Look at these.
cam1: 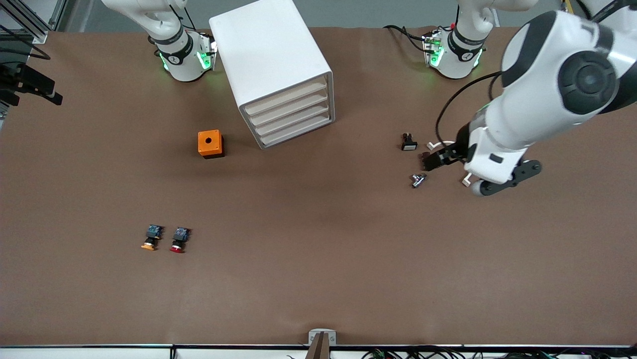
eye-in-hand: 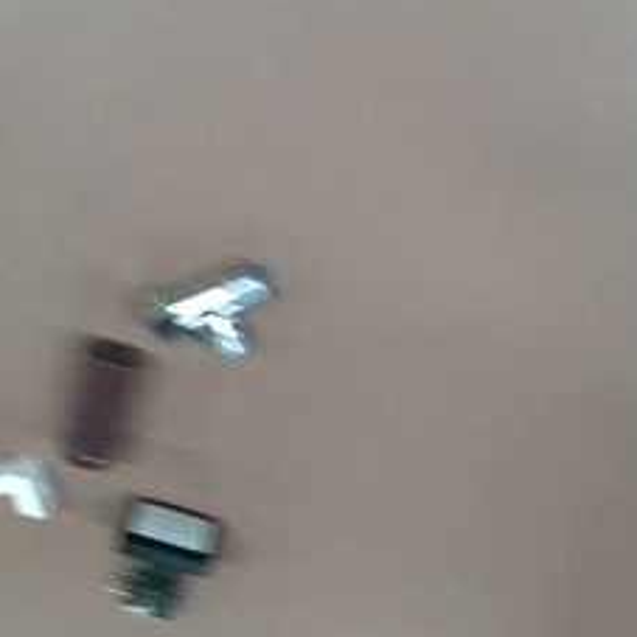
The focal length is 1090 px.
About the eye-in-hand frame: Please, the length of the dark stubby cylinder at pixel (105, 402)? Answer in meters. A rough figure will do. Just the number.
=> 0.07
